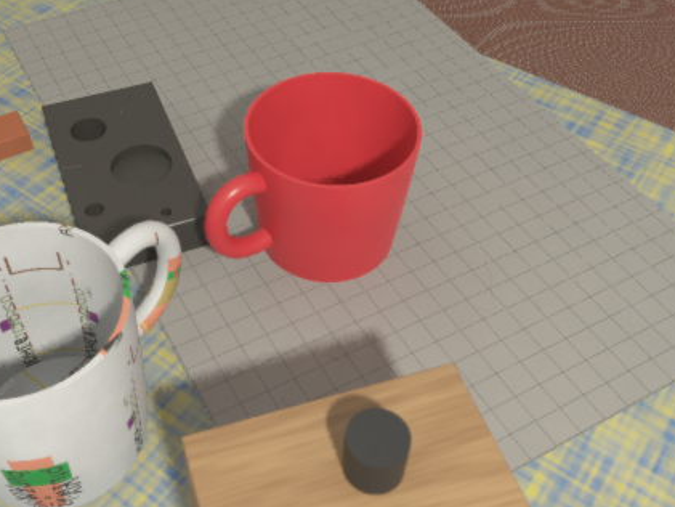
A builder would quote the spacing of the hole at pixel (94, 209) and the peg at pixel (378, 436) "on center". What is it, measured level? 7.8 inches
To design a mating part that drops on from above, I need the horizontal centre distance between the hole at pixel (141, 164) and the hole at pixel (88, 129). 1.6 inches
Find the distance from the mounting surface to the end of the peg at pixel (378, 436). 0.7 inches
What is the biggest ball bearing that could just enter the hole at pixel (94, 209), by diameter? 0.4 inches
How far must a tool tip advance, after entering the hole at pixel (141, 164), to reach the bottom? 0.2 inches
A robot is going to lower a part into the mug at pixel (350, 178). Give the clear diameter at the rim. 2.9 inches
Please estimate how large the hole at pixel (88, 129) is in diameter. 0.7 inches
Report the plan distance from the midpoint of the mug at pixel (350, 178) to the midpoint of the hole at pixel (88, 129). 5.3 inches
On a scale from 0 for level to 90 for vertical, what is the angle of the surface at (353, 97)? 86°
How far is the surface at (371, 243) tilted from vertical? 6°
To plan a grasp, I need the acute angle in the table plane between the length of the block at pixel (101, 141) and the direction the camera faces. 27°
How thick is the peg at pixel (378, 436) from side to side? 0.7 inches
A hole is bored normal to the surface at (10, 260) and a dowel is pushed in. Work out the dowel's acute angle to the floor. 0°
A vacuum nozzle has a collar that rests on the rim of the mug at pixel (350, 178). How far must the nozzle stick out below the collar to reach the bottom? 2.5 inches
